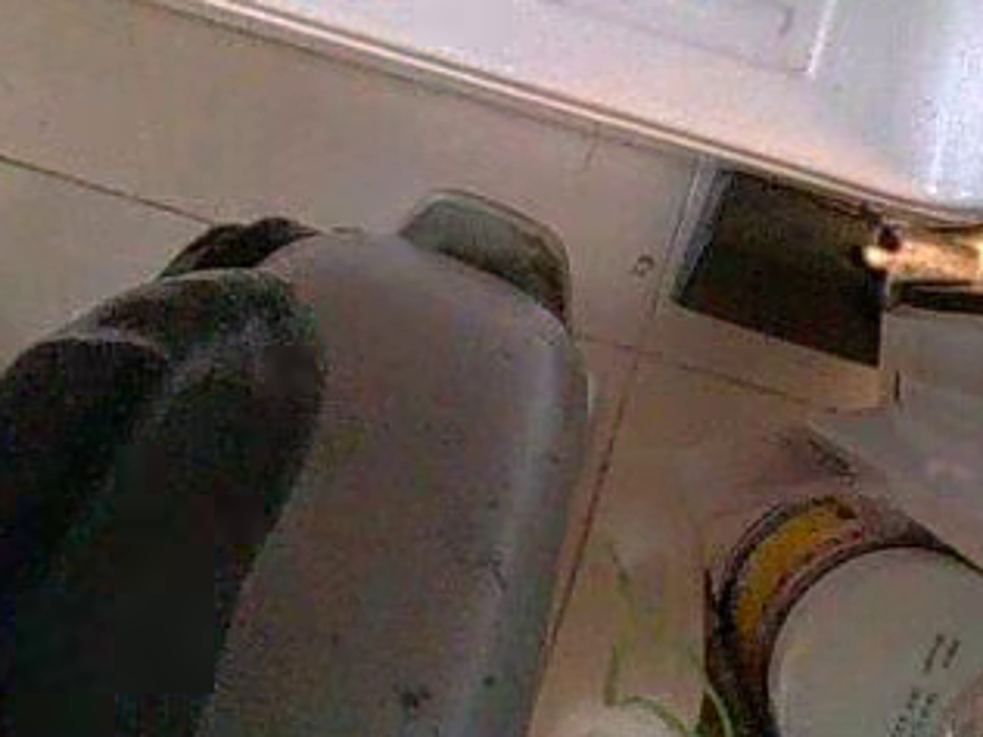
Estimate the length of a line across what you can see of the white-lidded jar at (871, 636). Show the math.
Real size ≈ 7.1 cm
Endpoints: (826, 573), (938, 730)
Size in pixels = sqrt((938 - 826)^2 + (730 - 573)^2) = 193 px
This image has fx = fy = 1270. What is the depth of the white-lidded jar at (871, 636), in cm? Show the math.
Depth = focal length * real size / size in pixels = 1270 * 7.1 / 193 = 46.7 cm
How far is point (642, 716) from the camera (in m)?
0.613
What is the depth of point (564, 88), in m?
0.476
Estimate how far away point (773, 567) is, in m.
0.530
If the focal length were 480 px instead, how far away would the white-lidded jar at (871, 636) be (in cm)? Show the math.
Depth = focal length * real size / size in pixels = 480 * 7.1 / 193 = 17.7 cm
